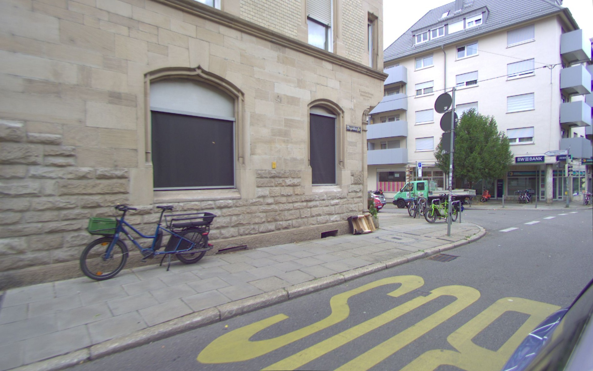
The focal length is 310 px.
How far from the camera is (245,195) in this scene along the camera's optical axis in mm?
6738

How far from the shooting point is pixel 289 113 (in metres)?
7.53

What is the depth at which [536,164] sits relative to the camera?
29897mm

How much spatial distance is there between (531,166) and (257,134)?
33412mm

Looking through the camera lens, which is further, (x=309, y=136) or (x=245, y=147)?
(x=309, y=136)

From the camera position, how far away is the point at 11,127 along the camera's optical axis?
167 inches

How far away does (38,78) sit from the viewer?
4484 millimetres

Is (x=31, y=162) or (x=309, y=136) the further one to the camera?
(x=309, y=136)

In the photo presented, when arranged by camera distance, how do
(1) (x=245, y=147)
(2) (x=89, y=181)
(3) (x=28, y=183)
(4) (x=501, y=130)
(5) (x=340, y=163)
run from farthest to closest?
(4) (x=501, y=130), (5) (x=340, y=163), (1) (x=245, y=147), (2) (x=89, y=181), (3) (x=28, y=183)

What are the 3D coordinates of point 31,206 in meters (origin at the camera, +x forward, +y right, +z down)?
(4.41, -3.76, 0.34)

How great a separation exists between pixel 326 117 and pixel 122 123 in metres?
5.27

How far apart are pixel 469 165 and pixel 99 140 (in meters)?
27.6

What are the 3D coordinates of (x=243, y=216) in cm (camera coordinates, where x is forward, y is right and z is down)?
(667, -107, 73)

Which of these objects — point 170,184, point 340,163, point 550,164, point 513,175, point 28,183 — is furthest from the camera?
point 513,175

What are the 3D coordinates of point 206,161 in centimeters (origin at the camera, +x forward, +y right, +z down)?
(632, -178, -40)

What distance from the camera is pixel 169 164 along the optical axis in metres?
5.88

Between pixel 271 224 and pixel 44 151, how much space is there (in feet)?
14.3

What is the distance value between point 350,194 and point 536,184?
30436 mm

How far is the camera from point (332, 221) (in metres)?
8.50

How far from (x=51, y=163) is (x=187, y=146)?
218 centimetres

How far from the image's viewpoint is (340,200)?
28.7 feet

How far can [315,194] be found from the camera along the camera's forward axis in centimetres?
812

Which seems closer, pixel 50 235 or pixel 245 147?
pixel 50 235
